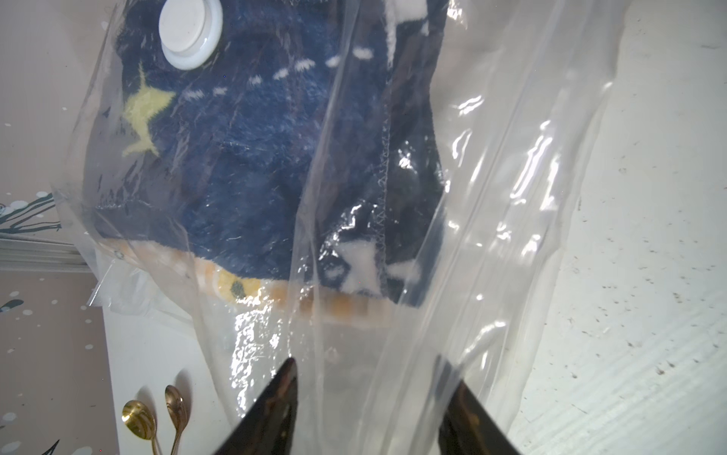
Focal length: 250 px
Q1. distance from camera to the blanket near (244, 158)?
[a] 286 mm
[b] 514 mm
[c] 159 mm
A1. [c] 159 mm

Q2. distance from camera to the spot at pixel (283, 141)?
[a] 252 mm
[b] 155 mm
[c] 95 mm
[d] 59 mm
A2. [b] 155 mm

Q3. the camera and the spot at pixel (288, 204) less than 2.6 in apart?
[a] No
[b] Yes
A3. [a] No

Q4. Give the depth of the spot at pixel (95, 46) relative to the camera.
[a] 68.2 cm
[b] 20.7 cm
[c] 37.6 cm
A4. [c] 37.6 cm

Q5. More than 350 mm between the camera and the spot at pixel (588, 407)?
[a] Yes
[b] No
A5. [b] No

